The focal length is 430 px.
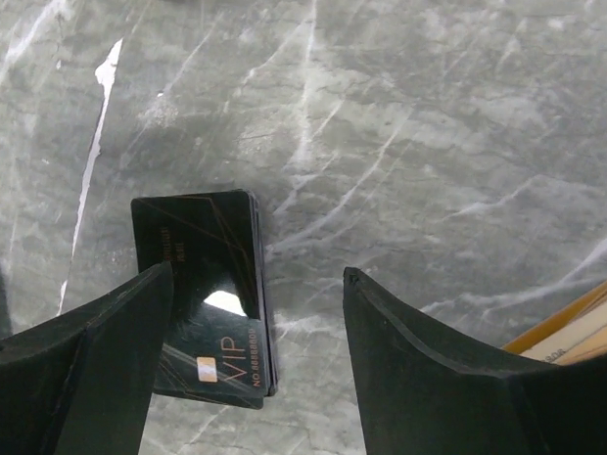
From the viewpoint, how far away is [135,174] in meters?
0.18

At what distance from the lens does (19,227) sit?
199 millimetres

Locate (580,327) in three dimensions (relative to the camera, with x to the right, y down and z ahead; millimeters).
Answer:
(92, 33, 149)

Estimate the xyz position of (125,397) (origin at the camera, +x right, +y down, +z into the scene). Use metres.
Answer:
(-0.045, 0.043, 0.103)

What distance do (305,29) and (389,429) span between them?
0.445 ft

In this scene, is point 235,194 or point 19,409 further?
point 235,194

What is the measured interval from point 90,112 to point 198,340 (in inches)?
4.40

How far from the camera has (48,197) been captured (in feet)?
0.63

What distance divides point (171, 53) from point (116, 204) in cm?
7.1

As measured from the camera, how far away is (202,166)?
0.17 meters

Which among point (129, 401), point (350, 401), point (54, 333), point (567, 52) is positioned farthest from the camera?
point (350, 401)

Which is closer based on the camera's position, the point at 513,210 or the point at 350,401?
the point at 513,210

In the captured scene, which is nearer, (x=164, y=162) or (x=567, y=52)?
(x=567, y=52)

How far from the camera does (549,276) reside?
15.4 centimetres

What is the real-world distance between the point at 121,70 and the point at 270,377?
0.15 metres

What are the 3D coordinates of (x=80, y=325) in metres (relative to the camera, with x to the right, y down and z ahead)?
(-0.048, 0.021, 0.087)

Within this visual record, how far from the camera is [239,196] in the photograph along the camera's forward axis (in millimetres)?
166

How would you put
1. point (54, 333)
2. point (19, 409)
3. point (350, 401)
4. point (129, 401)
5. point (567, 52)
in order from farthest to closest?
point (350, 401) → point (567, 52) → point (129, 401) → point (54, 333) → point (19, 409)

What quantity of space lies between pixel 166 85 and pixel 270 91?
0.05m

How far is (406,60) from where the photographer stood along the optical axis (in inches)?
6.03

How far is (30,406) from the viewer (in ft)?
0.20

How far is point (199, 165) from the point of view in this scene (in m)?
0.17

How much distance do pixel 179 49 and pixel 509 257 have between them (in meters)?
0.15
